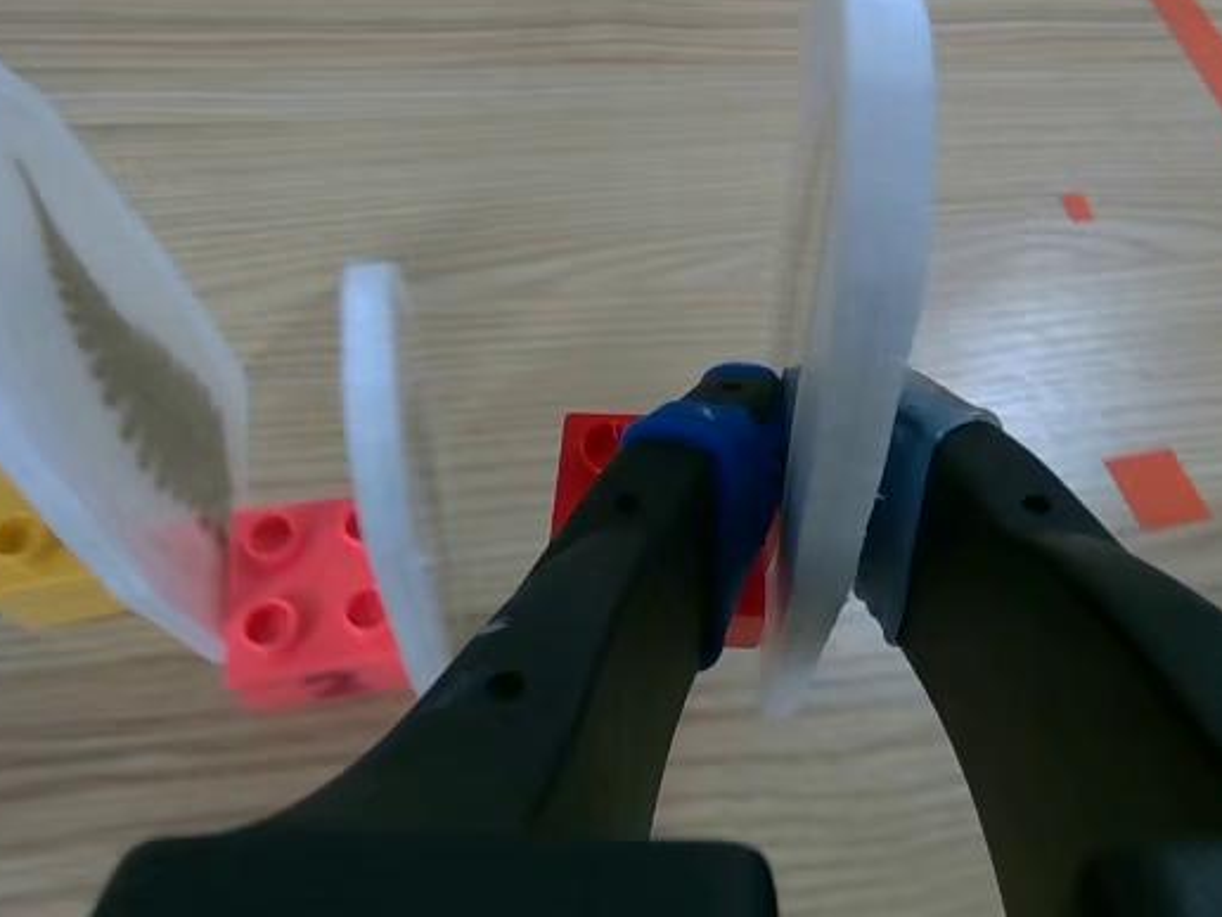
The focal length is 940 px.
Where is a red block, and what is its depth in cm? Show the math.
Pixel: (285, 605)
Edges: (291, 506), (320, 696)
Span in pixels = sqrt((320 - 291)^2 + (696 - 506)^2) = 192 px
True span: about 3.4 cm
Depth = focal length * true span / span in pixels = 940 * 3.4 / 192 = 16.6 cm
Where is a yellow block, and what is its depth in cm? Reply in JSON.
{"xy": [34, 565], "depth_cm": 15.9}
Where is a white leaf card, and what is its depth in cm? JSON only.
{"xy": [863, 207], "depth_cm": 8.6}
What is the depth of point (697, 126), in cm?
27.1
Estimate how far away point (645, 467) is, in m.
0.12
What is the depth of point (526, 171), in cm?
25.2
